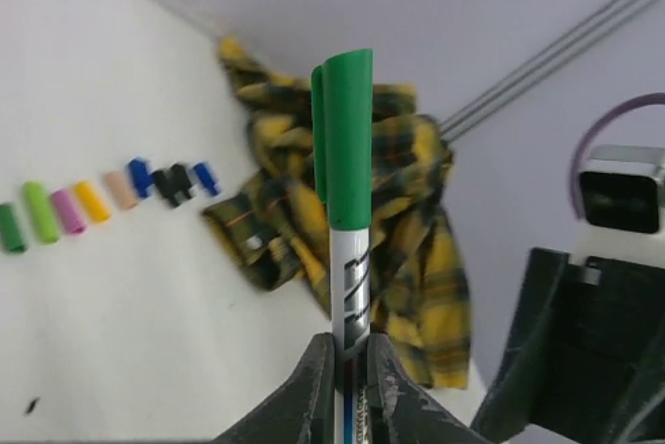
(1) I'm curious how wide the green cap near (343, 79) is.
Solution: 0.5 inches.
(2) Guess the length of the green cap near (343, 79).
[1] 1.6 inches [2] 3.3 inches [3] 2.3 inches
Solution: [1] 1.6 inches
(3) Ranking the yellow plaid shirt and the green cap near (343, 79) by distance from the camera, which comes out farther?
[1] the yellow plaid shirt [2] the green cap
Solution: [1] the yellow plaid shirt
